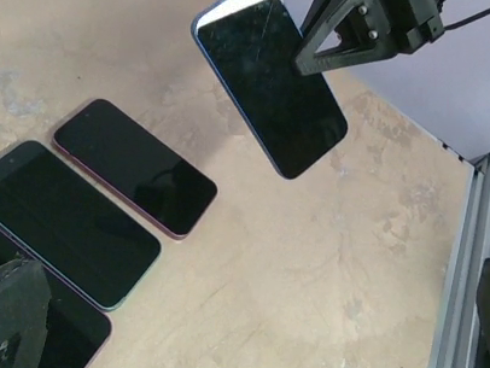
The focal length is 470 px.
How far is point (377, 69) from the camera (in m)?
0.75
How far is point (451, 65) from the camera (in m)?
0.69
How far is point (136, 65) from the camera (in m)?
0.51
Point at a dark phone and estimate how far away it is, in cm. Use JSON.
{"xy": [34, 197], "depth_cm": 36.3}
